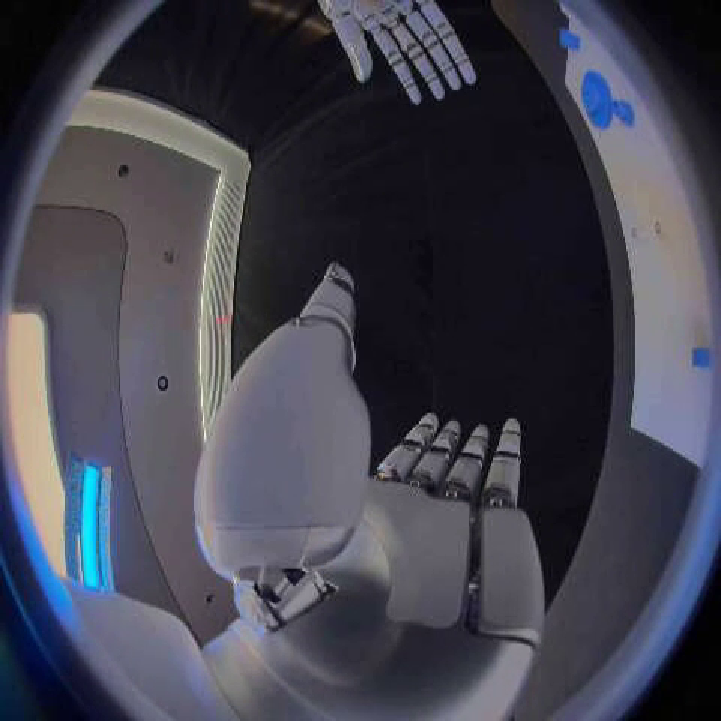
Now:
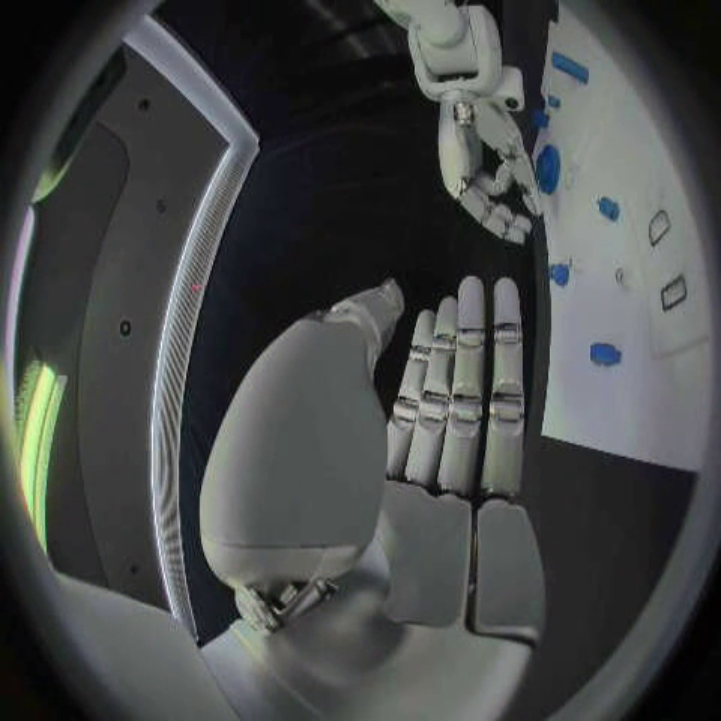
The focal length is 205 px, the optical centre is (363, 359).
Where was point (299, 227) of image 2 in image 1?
[310, 228]
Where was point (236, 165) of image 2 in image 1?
[232, 189]
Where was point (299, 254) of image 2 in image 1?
[316, 256]
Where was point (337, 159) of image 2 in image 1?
[331, 144]
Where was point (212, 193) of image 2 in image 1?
[216, 224]
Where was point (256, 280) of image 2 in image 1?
[278, 296]
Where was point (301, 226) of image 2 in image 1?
[311, 226]
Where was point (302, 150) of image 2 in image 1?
[294, 148]
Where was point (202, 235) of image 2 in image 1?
[216, 268]
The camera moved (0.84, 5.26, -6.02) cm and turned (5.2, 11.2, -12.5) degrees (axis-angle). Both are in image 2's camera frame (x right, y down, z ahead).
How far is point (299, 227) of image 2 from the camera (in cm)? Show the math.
Match in image 1: (310, 228)
Lens distortion: too large to triangulate
Depth by eye ≈ 86.0 cm
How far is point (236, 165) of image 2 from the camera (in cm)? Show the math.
Match in image 1: (232, 189)
Lens distortion: too large to triangulate
Depth by eye ≈ 136.0 cm
